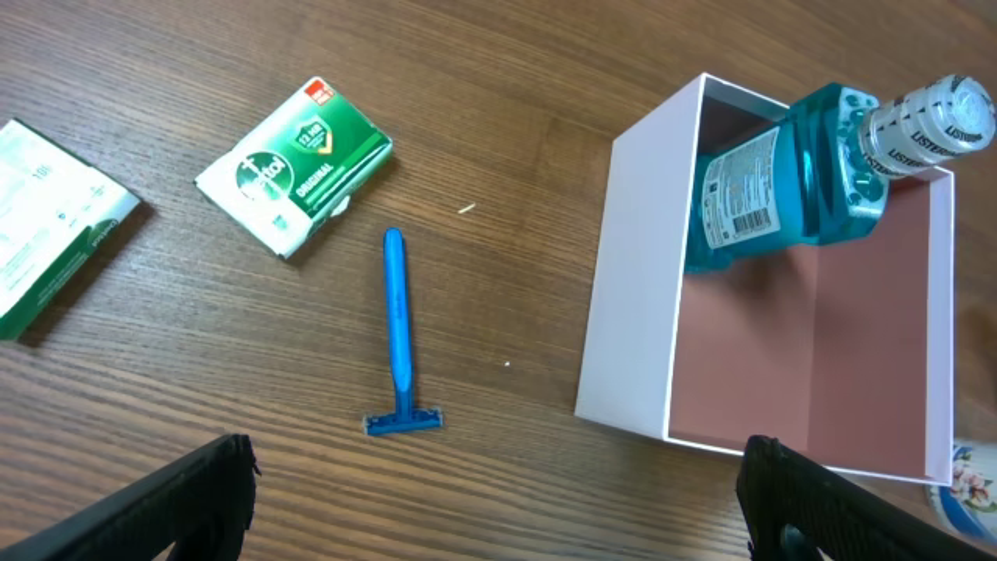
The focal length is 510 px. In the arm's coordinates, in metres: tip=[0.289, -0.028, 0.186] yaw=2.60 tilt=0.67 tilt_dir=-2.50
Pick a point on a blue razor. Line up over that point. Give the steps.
Blue razor: pixel (410, 419)
Spot straight below the gripper: (396, 396)
Offset right in the picture ~ 0.009 m
Offset up in the picture ~ -0.013 m
Picture right, in the arm's axes = (cos(yaw), sin(yaw)) = (cos(2.60), sin(2.60)) = (-0.857, 0.516)
Picture up, in the arm's axes = (-sin(yaw), cos(yaw)) = (-0.516, -0.857)
Move = offset right * picture right + offset up * picture up = 0.009 * (-0.857, 0.516) + (-0.013) * (-0.516, -0.857) = (-0.001, 0.016) m
New position = tip + move = (0.289, -0.028) + (-0.001, 0.016) = (0.288, -0.012) m
Distance to move = sqrt((-0.001)**2 + 0.016**2) = 0.016 m
Lined up already (within 0.02 m)? 0.016 < 0.02, so yes
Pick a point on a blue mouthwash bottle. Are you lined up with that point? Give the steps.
Blue mouthwash bottle: pixel (790, 189)
Spot straight below the gripper: (396, 396)
Offset right in the picture ~ 0.186 m
Offset up in the picture ~ 0.106 m
Picture right, in the arm's axes = (cos(yaw), sin(yaw)) = (cos(2.60), sin(2.60)) = (-0.857, 0.516)
Picture up, in the arm's axes = (-sin(yaw), cos(yaw)) = (-0.516, -0.857)
Move = offset right * picture right + offset up * picture up = 0.186 * (-0.857, 0.516) + 0.106 * (-0.516, -0.857) = (-0.214, 0.005) m
New position = tip + move = (0.289, -0.028) + (-0.214, 0.005) = (0.075, -0.023) m
Distance to move = sqrt((-0.214)**2 + 0.005**2) = 0.214 m
Lined up (within 0.02 m)? 0.214 >= 0.02, so no
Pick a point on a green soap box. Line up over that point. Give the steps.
Green soap box: pixel (288, 173)
Spot straight below the gripper: (396, 396)
Offset right in the picture ~ -0.060 m
Offset up in the picture ~ 0.113 m
Picture right, in the arm's axes = (cos(yaw), sin(yaw)) = (cos(2.60), sin(2.60)) = (-0.857, 0.516)
Picture up, in the arm's axes = (-sin(yaw), cos(yaw)) = (-0.516, -0.857)
Move = offset right * picture right + offset up * picture up = -0.060 * (-0.857, 0.516) + 0.113 * (-0.516, -0.857) = (-0.007, -0.128) m
New position = tip + move = (0.289, -0.028) + (-0.007, -0.128) = (0.282, -0.156) m
Distance to move = sqrt((-0.007)**2 + (-0.128)**2) = 0.128 m
Lined up already (within 0.02 m)? 0.128 >= 0.02, so no
